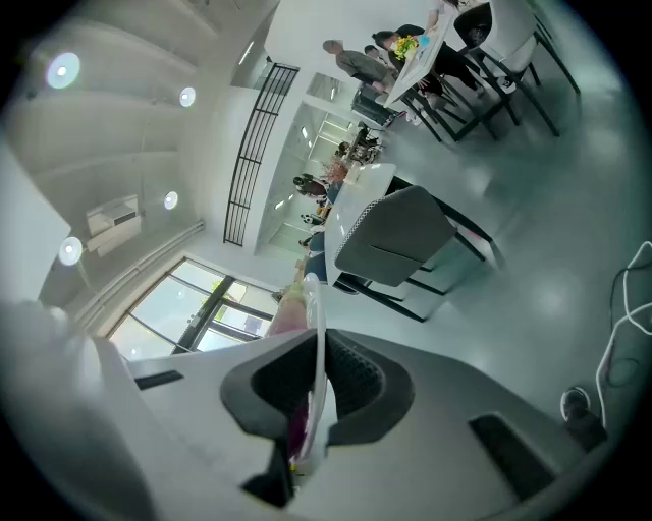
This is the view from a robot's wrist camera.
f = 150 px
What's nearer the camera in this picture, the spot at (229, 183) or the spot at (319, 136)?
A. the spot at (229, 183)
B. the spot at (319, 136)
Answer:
A.
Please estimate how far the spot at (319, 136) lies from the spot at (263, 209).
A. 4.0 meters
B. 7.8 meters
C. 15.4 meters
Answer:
A.
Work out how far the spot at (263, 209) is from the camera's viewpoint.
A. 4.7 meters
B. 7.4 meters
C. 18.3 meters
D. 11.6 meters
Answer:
A.
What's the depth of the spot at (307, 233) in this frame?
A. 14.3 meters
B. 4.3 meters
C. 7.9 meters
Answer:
C.
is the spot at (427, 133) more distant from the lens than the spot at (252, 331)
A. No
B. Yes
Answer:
A.
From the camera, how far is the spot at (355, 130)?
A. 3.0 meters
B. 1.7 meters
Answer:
A.
